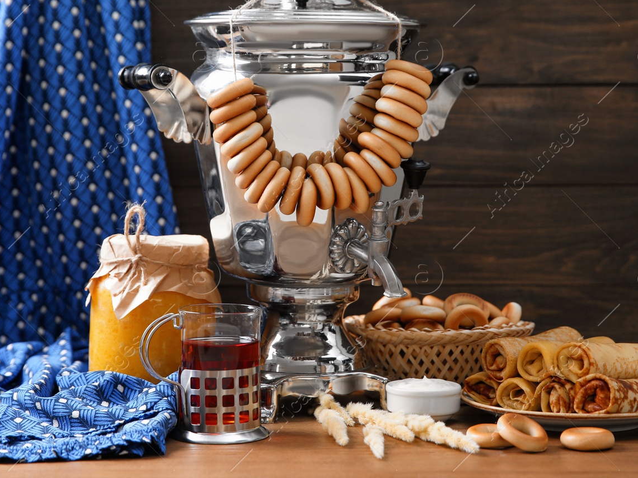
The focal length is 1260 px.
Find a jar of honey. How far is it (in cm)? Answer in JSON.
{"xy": [144, 295], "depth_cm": 101.6}
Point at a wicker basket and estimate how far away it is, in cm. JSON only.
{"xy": [428, 348], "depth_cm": 103.4}
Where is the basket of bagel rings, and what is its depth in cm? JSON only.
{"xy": [433, 335], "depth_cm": 102.5}
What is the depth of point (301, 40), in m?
0.989
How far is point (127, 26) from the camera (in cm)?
118.1
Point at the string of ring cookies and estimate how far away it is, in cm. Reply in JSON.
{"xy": [332, 169], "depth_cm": 97.5}
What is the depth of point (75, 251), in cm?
120.9
